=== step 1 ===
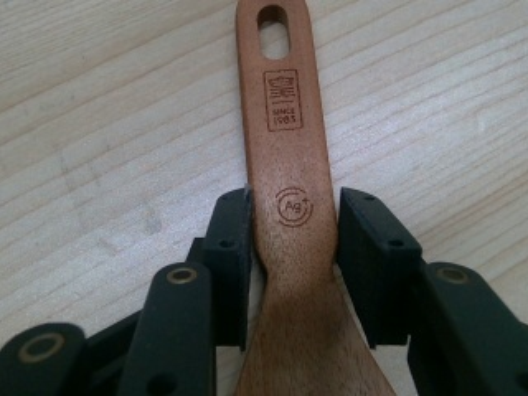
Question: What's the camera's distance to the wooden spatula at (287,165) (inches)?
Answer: 3.7 inches

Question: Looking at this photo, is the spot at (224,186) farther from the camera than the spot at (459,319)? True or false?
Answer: true

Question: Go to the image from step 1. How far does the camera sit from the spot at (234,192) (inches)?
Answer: 3.7 inches

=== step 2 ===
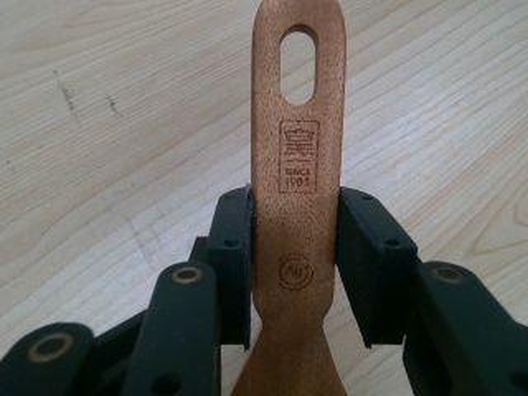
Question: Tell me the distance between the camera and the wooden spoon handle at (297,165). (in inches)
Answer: 3.6 inches

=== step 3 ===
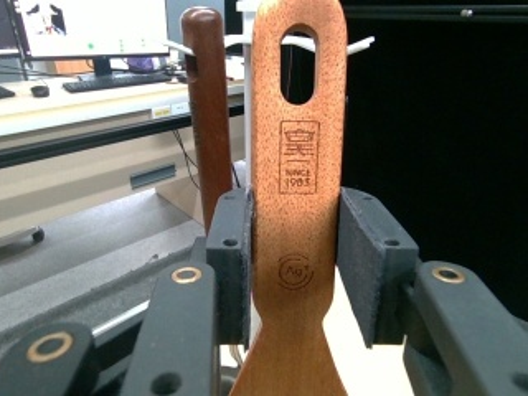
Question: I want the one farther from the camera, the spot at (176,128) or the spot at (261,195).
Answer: the spot at (176,128)

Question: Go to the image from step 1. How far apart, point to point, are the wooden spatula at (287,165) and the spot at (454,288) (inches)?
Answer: 1.9 inches

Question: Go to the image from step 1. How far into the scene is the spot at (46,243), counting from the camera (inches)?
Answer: 4.5 inches

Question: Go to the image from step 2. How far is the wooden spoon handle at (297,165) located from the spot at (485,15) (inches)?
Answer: 7.7 inches

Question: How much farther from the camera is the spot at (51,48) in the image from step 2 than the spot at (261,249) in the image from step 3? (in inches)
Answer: 4.3 inches

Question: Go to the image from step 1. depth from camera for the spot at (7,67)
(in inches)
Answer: 4.9 inches

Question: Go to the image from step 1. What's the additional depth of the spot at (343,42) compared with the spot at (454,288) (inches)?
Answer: 2.4 inches

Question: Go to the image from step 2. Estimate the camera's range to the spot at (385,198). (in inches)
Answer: 7.2 inches

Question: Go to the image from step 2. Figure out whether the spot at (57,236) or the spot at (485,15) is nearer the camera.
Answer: the spot at (57,236)

